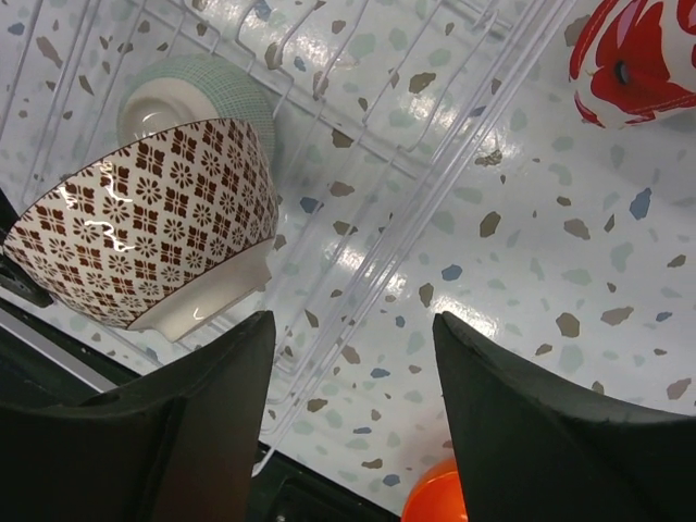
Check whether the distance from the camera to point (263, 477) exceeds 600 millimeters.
nope

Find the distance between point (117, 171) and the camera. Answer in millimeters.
Its depth is about 139 millimeters.

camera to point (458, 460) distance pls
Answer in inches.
4.5 inches from the camera.

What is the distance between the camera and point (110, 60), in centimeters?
It's 34.0 centimeters away.

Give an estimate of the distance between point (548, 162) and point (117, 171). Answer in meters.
It's about 0.272 meters.

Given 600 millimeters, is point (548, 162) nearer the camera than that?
yep

